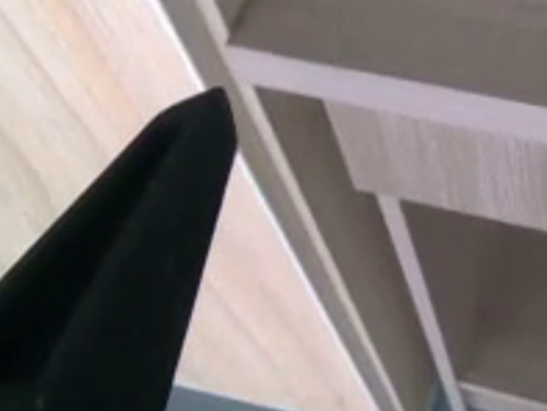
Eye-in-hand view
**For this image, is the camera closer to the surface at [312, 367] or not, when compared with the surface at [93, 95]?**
No

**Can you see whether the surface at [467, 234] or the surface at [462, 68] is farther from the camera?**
surface at [467, 234]

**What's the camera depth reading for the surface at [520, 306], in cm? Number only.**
91.6

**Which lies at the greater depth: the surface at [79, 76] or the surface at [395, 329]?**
surface at [395, 329]

